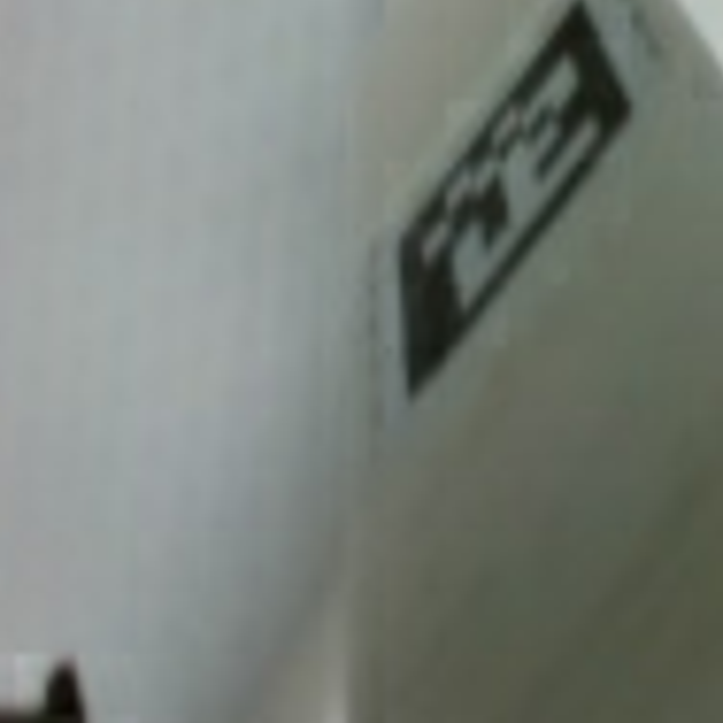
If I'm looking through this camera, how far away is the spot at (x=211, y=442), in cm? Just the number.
19.3
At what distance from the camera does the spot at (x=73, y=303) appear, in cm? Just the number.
18.9
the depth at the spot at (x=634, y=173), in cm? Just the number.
8.3
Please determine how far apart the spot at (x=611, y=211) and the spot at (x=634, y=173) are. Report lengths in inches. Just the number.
0.1
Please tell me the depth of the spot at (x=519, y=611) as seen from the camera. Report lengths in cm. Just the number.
6.7
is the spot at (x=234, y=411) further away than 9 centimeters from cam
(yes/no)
yes
